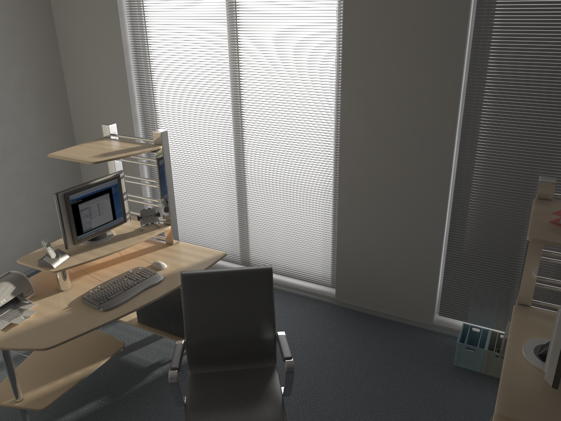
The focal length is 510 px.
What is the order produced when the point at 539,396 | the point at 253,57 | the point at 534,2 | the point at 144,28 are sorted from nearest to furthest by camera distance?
the point at 539,396 < the point at 534,2 < the point at 253,57 < the point at 144,28

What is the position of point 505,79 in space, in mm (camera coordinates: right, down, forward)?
(1384, -806, 3101)

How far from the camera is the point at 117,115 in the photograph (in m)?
4.64

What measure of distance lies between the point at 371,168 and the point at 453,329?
1371 mm

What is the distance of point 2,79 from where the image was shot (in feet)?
14.0

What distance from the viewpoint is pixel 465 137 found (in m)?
3.33

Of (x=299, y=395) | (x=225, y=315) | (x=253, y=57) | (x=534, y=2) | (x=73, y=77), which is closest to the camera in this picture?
(x=225, y=315)

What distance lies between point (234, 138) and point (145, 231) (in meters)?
1.16

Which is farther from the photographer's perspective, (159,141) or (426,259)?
(426,259)

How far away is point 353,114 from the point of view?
3.57 m

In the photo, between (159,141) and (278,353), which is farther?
(278,353)

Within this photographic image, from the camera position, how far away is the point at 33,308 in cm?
293

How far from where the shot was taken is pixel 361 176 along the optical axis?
146 inches

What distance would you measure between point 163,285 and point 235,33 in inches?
78.3

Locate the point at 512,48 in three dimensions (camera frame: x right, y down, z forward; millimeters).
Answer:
(1392, -975, 3027)

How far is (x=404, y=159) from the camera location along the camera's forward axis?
3.51 metres

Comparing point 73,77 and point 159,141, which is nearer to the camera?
point 159,141

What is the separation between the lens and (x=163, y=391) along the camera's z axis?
3321 mm

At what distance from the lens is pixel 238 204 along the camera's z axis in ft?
14.5

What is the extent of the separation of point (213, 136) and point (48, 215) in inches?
74.8

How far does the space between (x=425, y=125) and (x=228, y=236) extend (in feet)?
6.81

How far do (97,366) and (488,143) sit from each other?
9.39ft

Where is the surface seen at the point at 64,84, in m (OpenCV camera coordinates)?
(-2.05, -1.20, 4.81)
